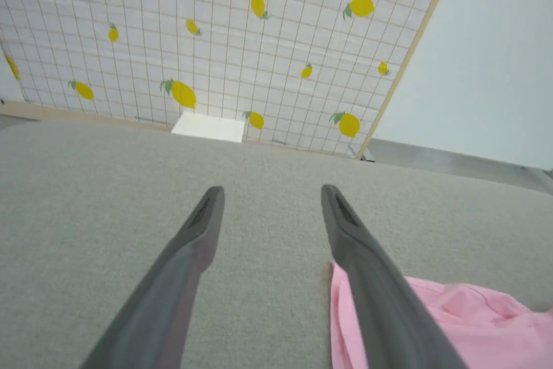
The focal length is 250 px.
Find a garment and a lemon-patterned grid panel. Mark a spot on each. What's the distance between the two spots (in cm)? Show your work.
Garment: pixel (448, 318), depth: about 21.1 cm
Lemon-patterned grid panel: pixel (192, 67), depth: about 77.5 cm
Gap across the image: about 59.4 cm
Depth gap = 77.5 - 21.1 = 56.4 cm
Total distance = sqrt(gap across the image^2 + depth gap^2) = sqrt(59.4^2 + 56.4^2) = 81.9 cm
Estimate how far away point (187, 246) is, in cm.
7.6
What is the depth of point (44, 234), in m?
0.222
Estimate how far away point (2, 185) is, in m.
0.260
